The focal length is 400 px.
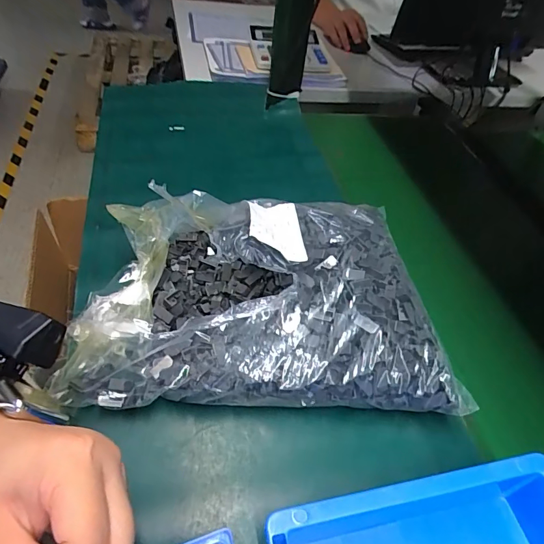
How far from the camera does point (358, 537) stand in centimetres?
29.5

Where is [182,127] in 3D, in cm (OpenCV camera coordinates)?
(-15.1, -24.4, 68.2)

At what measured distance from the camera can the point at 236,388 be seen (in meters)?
0.340

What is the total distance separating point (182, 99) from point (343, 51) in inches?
19.17

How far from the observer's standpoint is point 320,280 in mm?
364

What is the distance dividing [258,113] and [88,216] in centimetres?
36.4

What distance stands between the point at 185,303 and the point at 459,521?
292 mm

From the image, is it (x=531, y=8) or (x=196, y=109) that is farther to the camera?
(x=531, y=8)

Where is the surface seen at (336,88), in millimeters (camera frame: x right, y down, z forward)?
(135, -389, 856)

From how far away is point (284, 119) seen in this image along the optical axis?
727mm

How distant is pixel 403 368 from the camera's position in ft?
1.142

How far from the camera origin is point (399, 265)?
1.312 feet

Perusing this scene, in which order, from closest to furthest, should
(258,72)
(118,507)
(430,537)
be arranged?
1. (118,507)
2. (430,537)
3. (258,72)

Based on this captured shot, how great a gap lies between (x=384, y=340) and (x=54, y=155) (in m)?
1.843

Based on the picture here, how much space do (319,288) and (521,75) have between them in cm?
107.2

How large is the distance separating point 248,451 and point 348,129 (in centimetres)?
58.1

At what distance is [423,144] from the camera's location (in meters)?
0.786

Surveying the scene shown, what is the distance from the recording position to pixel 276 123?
711 millimetres

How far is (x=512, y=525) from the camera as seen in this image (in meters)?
0.306

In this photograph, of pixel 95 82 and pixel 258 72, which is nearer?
pixel 258 72

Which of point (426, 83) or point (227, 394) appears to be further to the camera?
point (426, 83)

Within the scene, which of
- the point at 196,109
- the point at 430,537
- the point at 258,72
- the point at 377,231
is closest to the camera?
the point at 430,537

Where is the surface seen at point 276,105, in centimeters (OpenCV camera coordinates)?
(0.8, -30.3, 73.4)
